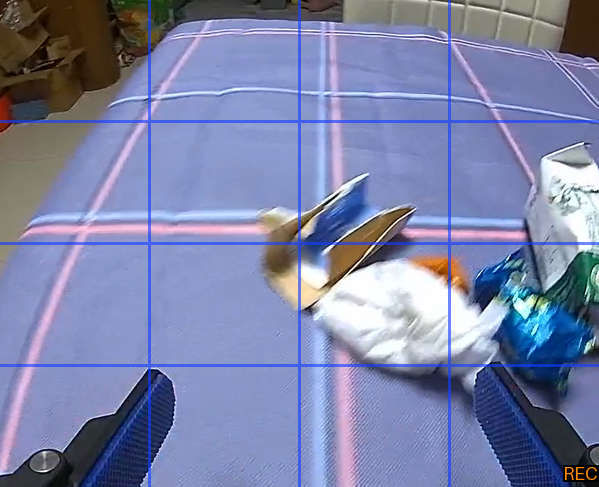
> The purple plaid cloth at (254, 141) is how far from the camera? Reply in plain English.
The purple plaid cloth at (254, 141) sits 320 mm from the camera.
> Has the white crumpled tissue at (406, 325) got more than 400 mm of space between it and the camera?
No
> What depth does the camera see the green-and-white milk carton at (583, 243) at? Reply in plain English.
Seen from the camera, the green-and-white milk carton at (583, 243) lies at a depth of 178 mm.
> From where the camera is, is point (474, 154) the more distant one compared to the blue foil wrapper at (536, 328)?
Yes
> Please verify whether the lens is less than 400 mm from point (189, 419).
Yes
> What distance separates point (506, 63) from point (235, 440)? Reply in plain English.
A straight line from point (506, 63) to point (235, 440) would be 492 mm long.
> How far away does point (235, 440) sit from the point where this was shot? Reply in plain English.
The range from the camera to point (235, 440) is 171 mm.
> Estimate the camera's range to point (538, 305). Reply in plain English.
From the look of it, point (538, 305) is 177 mm from the camera.
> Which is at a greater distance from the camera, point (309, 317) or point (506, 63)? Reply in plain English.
For point (309, 317) versus point (506, 63), the deeper object is point (506, 63).
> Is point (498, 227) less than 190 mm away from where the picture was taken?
No
